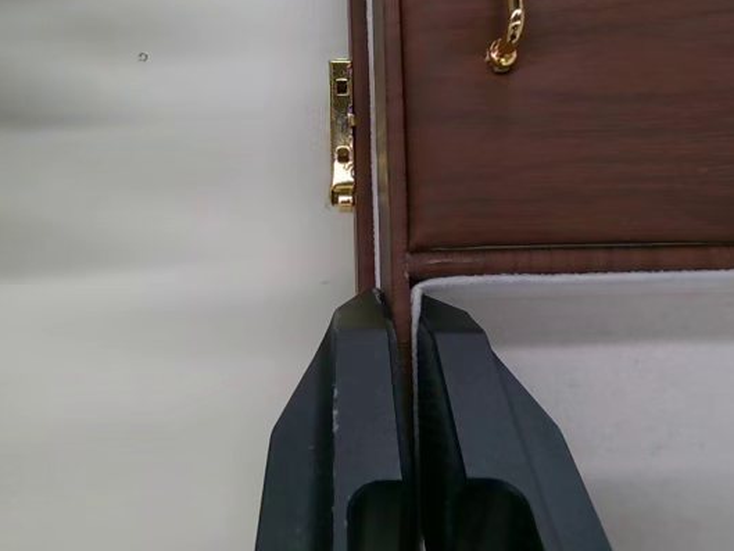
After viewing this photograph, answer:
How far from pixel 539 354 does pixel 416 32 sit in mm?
62

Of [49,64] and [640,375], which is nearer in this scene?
[640,375]

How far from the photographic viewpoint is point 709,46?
95 mm

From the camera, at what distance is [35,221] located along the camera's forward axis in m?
0.172

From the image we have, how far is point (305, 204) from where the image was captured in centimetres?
17.6

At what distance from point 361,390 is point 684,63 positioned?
8.1 centimetres

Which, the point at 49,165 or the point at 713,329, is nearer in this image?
the point at 713,329

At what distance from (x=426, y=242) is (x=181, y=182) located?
0.387ft

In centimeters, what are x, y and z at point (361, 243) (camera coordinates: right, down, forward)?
(-0.1, -0.7, 11.5)

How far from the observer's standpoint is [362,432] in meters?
0.063

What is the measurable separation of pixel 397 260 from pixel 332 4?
0.460ft

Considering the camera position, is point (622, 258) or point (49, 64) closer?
point (622, 258)

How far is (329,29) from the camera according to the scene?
184 millimetres

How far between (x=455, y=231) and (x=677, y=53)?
52mm

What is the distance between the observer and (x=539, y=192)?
0.088 m

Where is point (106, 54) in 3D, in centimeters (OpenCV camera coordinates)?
(-9.1, -7.7, 18.2)

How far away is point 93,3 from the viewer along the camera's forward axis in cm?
18.5

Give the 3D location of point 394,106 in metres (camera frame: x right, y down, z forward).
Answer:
(0.004, -0.027, 0.086)

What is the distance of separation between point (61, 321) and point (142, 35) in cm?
10.2

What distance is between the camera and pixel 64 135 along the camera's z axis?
177 mm

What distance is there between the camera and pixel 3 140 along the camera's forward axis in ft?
0.579
